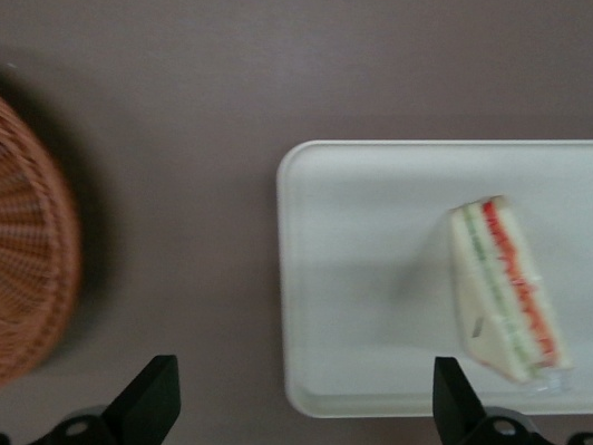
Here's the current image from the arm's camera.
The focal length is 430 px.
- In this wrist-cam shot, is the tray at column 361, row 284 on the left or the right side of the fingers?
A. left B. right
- B.
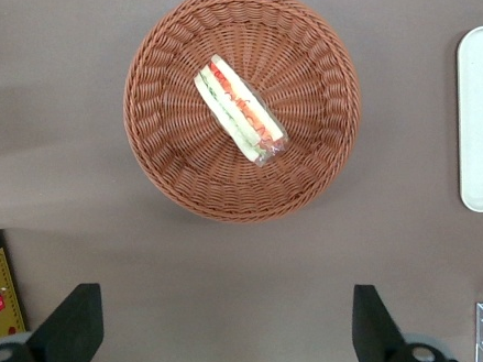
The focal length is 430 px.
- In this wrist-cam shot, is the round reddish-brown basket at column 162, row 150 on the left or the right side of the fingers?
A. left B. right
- A.
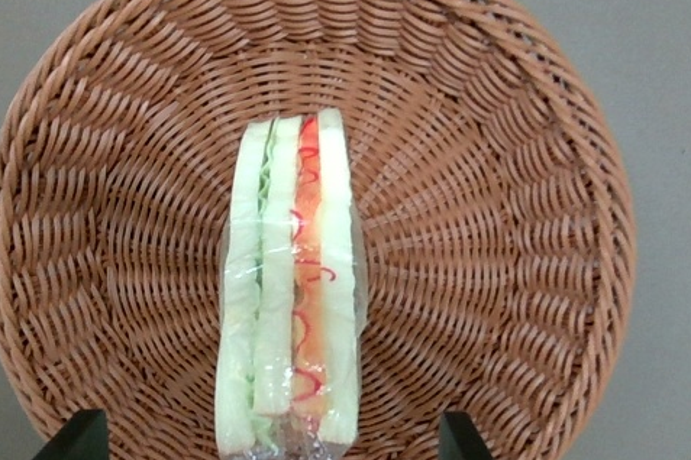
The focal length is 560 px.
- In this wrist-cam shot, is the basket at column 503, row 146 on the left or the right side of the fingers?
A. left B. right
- B.
